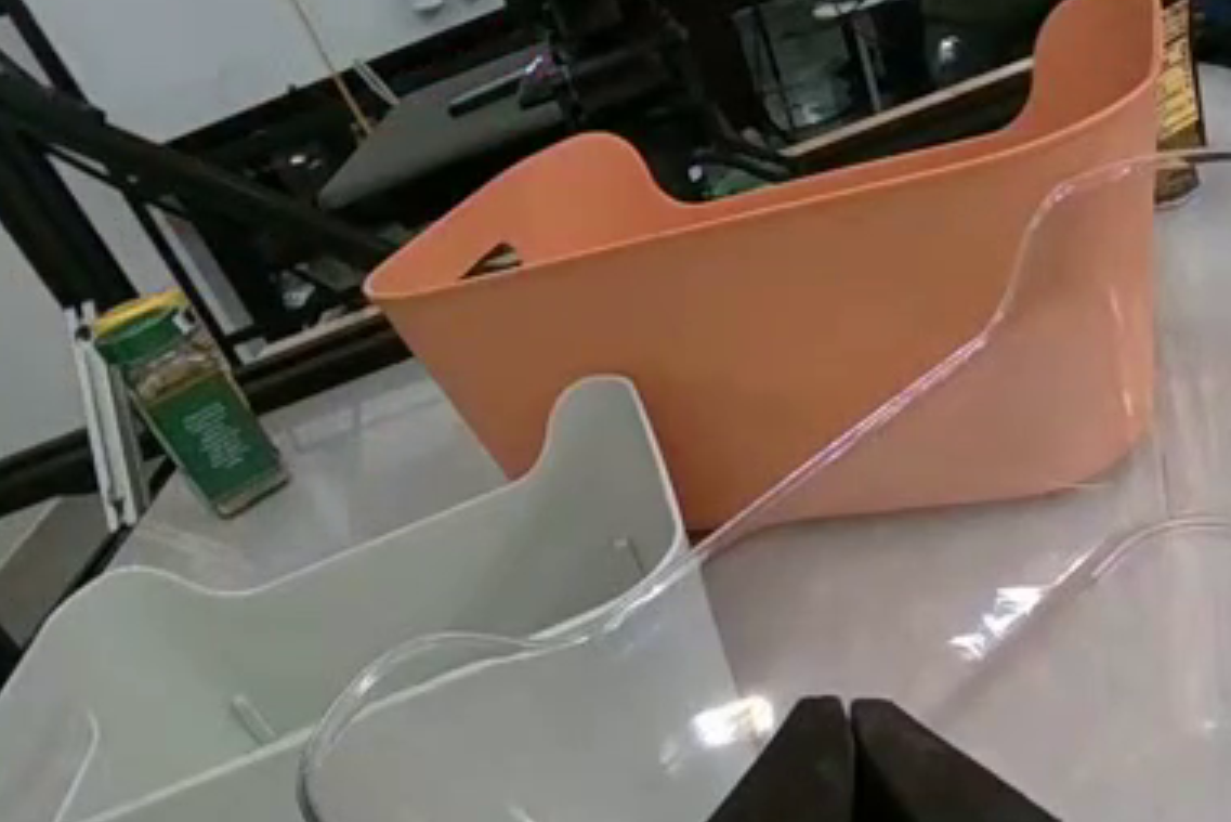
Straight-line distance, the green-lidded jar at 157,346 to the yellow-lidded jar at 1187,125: 53cm.
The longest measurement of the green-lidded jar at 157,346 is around 12cm.
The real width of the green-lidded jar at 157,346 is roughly 5cm.
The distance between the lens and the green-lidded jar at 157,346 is 55cm.
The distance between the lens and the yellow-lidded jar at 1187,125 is 49cm.
